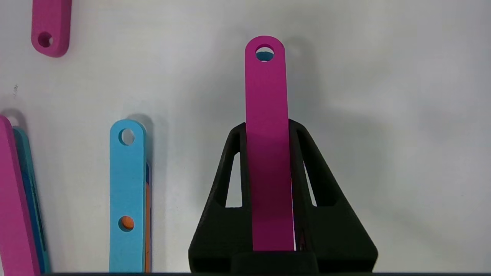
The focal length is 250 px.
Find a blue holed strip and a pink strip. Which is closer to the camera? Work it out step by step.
Blue holed strip: pixel (127, 155), depth ≈ 14.0 cm
Pink strip: pixel (266, 101), depth ≈ 11.8 cm
Depths: 11.8 < 14.0
Closer to the camera: pink strip
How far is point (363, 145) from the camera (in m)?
0.142
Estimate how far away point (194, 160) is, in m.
0.149
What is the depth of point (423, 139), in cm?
13.9
